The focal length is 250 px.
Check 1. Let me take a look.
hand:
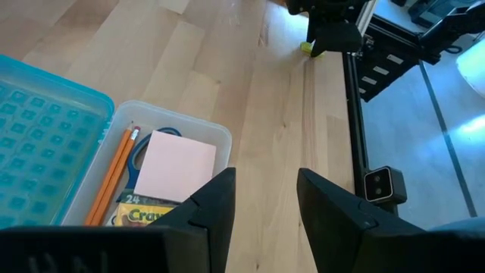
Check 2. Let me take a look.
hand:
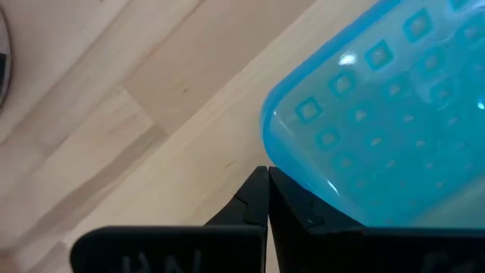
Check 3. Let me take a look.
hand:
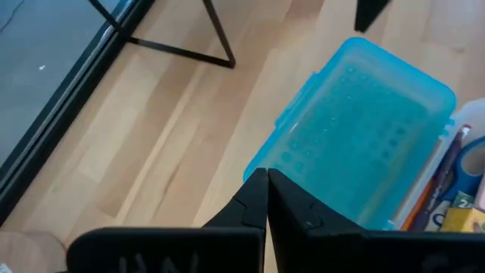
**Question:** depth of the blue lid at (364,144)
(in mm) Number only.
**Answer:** 273

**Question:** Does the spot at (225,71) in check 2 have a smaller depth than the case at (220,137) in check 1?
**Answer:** Yes.

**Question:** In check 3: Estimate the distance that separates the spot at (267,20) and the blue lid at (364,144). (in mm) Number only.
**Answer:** 234

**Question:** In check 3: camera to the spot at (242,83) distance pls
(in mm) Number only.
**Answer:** 336

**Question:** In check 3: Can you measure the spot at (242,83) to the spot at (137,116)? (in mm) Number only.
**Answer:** 153

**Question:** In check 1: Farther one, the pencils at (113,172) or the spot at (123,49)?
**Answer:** spot at (123,49)

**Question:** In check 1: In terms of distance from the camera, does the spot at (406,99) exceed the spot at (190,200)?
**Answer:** Yes.

